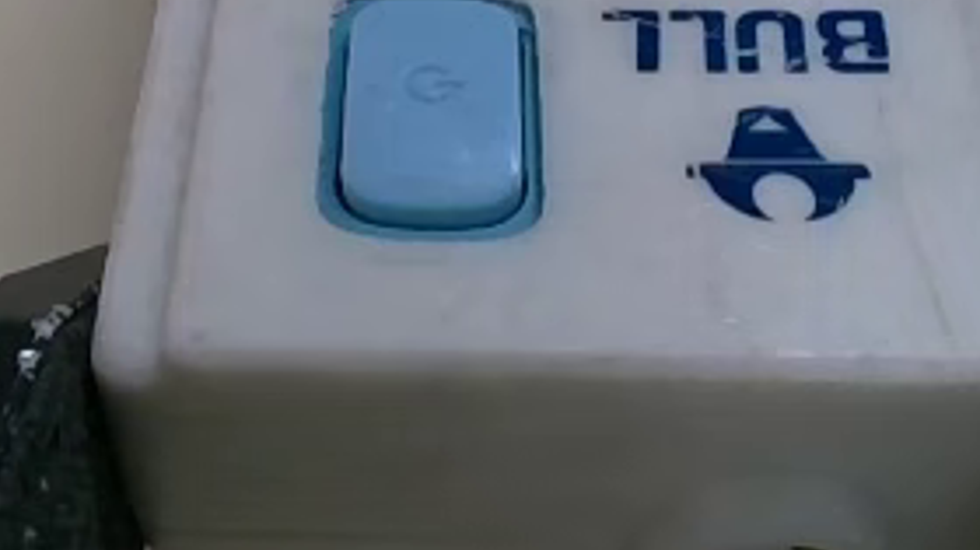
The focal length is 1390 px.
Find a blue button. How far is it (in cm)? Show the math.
Position in the image: (435, 117)
Opposite edges: (341, 113), (526, 113)
Size in pixels = 526 − 341 = 185 px
Real size ≈ 1.1 cm
Depth = focal length × real size ÷ size in pixels = 1390 × 1.1 ÷ 185 = 8.3 cm
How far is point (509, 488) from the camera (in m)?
0.08
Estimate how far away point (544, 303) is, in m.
0.07
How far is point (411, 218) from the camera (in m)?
0.08
